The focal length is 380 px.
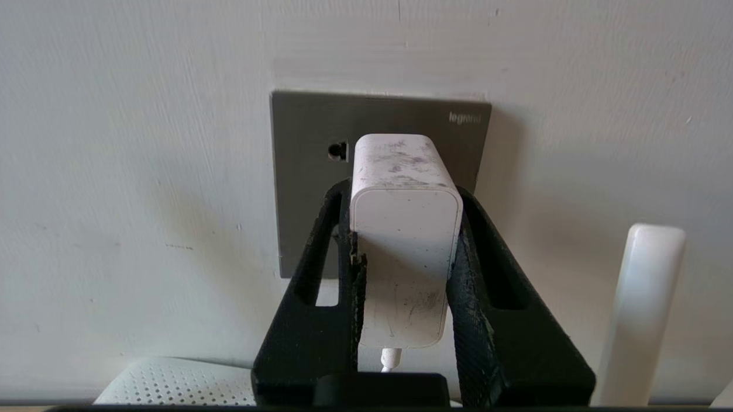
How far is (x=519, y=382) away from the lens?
6.4 centimetres

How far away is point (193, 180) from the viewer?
0.580 ft

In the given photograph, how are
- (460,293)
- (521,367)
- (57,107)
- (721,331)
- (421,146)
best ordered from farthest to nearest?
1. (721,331)
2. (57,107)
3. (421,146)
4. (460,293)
5. (521,367)

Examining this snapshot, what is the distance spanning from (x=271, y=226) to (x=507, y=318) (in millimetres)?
134

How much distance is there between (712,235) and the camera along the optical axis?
0.636 feet

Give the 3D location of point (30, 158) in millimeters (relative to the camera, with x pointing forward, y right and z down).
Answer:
(172, -153, -22)

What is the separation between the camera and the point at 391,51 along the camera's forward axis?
15.6 cm

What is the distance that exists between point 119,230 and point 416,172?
6.27 inches

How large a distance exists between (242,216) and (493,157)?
0.122 m

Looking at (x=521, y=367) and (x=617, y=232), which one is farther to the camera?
(x=617, y=232)

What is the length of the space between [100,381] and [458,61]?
267 mm

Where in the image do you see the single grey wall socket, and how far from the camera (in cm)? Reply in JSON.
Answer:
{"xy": [307, 146], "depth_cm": 16.4}

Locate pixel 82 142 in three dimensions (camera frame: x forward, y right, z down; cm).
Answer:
(16.9, -12.7, -2.8)

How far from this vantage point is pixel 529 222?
188 mm

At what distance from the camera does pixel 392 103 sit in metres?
0.158

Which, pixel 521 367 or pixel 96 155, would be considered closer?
pixel 521 367

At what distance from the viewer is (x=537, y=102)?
16.5cm

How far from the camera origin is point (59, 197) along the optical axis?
179 mm
